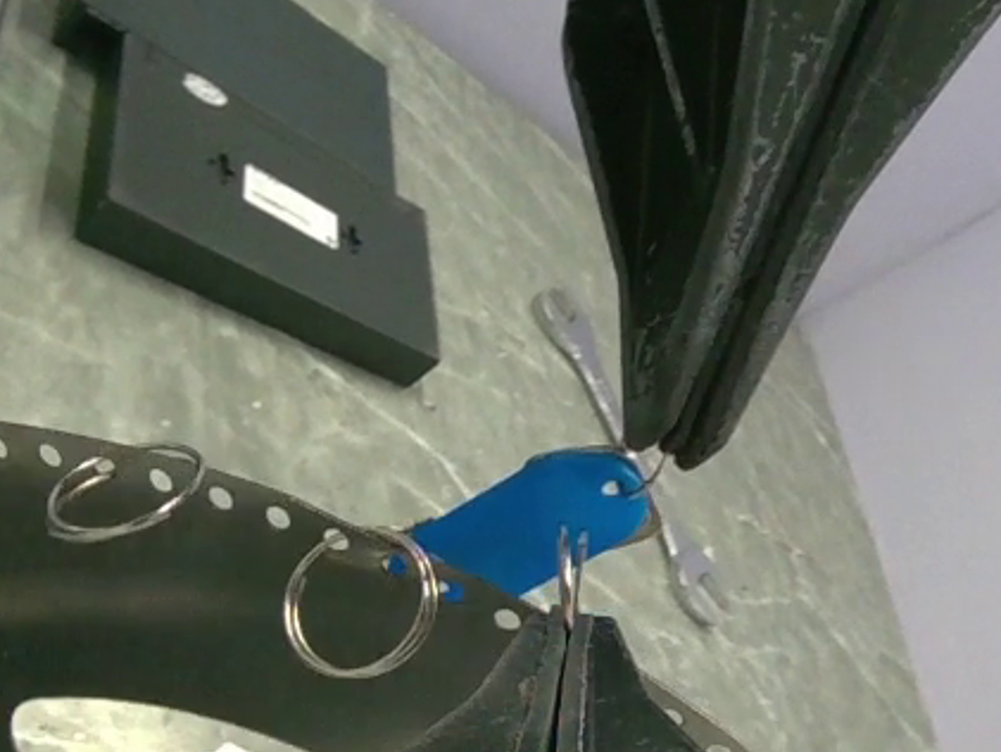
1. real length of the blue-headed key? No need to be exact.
Best guess, 3 centimetres.
